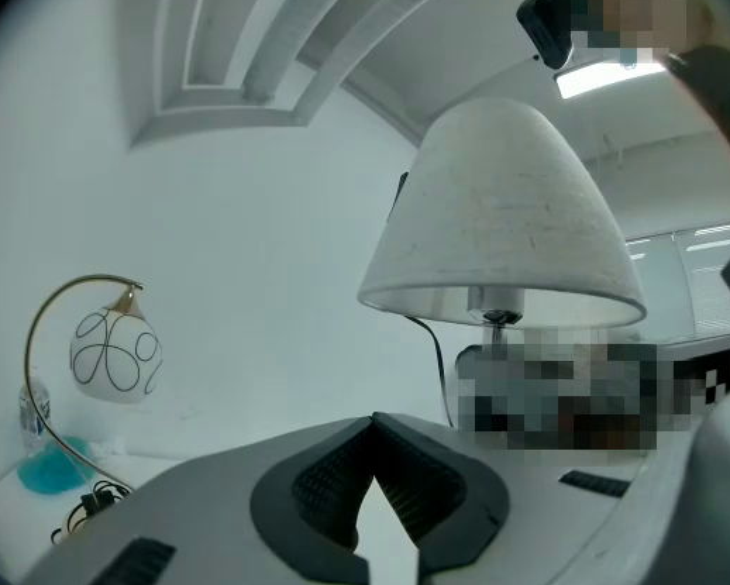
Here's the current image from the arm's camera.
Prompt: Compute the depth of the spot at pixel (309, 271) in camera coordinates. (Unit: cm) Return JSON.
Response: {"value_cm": 67.0}

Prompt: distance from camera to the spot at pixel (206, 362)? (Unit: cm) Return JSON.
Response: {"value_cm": 44.5}

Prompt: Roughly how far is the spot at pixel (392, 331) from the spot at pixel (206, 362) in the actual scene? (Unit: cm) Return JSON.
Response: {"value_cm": 64.5}

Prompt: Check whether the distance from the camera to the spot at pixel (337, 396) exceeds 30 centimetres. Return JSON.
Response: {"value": true}

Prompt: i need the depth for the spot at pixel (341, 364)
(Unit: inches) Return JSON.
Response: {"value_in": 26.6}

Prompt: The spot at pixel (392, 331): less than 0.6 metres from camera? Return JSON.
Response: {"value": false}

